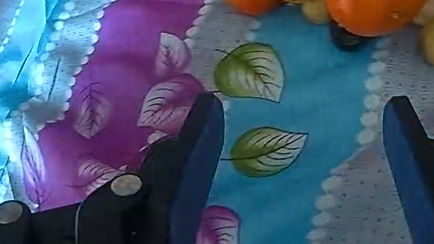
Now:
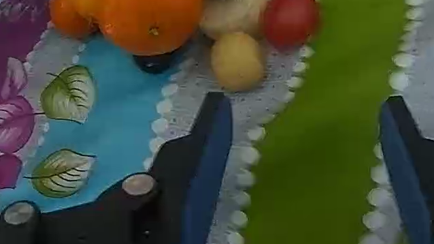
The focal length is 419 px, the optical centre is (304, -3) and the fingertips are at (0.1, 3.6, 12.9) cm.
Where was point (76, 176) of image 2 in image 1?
[286, 155]
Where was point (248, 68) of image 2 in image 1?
out of view
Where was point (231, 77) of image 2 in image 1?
out of view
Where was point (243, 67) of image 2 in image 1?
out of view
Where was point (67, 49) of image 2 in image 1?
[237, 26]
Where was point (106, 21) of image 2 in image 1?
[340, 3]
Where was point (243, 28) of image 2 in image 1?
out of view
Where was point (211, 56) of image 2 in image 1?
[424, 37]
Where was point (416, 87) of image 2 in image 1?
out of view
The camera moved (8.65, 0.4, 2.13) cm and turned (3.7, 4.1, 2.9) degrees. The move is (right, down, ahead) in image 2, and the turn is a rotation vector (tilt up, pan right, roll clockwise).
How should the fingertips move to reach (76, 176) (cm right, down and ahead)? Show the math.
Match in image 1: (286, 155)
Lens distortion: too large to triangulate
Depth by eye ≈ 15.9 cm
Right of the camera ≈ -10.5 cm
Down from the camera ≈ 8.2 cm
From the fingertips = (right, down, depth) - fingertips = (-10.5, 8.2, 15.9) - (0.1, 3.6, 12.9) = (-10.6, 4.6, 3.0) cm
If I closed now, would that point be between the fingertips? no
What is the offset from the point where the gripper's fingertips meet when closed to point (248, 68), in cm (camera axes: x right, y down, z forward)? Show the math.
Match in image 1: out of view, so can't triangulate
Depth by eye ≈ 17.3 cm
Right of the camera = (x - centre x) · depth / focal length = (248 - 304) · 17.3 / 419 = -2.3 cm
Down from the camera = (y - centre y) · depth / focal length = (68 - (-3)) · 17.3 / 419 = 2.9 cm
From the fingertips = (right, down, depth) - fingertips = (-2.3, 2.9, 17.3) - (0.1, 3.6, 12.9) = (-2.4, -0.7, 4.4) cm
If I closed now, would that point be between the fingertips? no
